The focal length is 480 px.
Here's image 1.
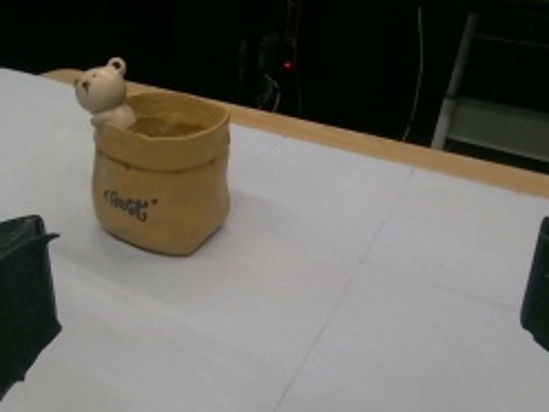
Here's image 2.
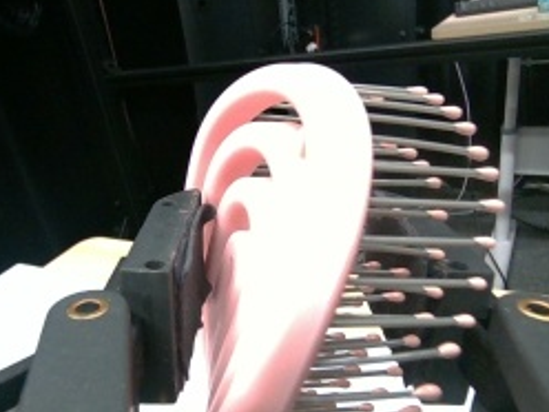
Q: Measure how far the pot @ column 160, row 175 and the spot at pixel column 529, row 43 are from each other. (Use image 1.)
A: Approx. 1.546 m.
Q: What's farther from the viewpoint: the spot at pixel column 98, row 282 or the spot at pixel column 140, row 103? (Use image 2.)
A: The spot at pixel column 140, row 103.
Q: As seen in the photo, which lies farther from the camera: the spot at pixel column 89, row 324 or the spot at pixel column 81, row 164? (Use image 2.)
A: The spot at pixel column 81, row 164.
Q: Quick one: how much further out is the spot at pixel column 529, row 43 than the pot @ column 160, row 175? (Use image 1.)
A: Approx. 1.226 m.
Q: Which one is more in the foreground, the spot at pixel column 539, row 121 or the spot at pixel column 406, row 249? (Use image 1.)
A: The spot at pixel column 406, row 249.
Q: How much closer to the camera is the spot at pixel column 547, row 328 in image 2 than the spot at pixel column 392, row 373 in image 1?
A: 0.150 m.
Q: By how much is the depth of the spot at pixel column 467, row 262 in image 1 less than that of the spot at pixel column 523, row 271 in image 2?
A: 1.165 m.
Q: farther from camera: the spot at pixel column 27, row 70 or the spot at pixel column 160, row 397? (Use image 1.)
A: The spot at pixel column 27, row 70.
